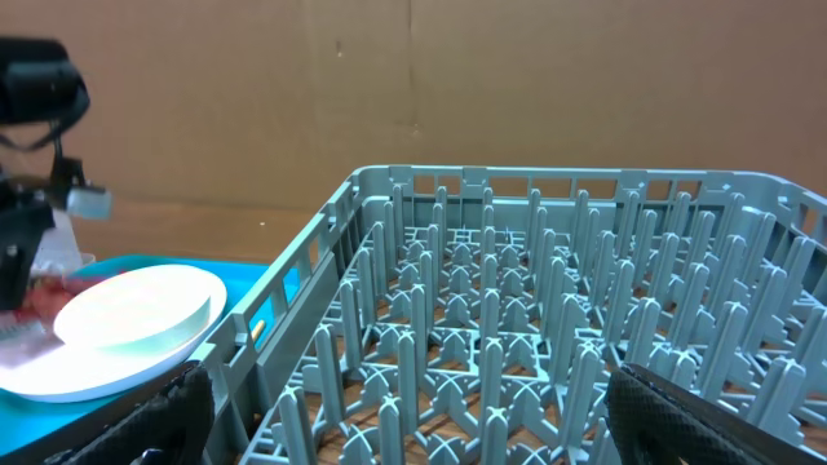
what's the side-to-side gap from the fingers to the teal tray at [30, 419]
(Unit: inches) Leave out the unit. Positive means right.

-11.2

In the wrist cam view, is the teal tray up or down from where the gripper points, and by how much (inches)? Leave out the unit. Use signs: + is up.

-7.3

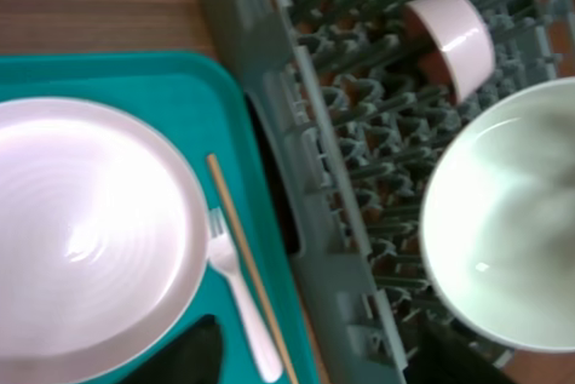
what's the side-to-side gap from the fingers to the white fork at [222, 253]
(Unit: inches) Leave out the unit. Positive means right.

-3.2

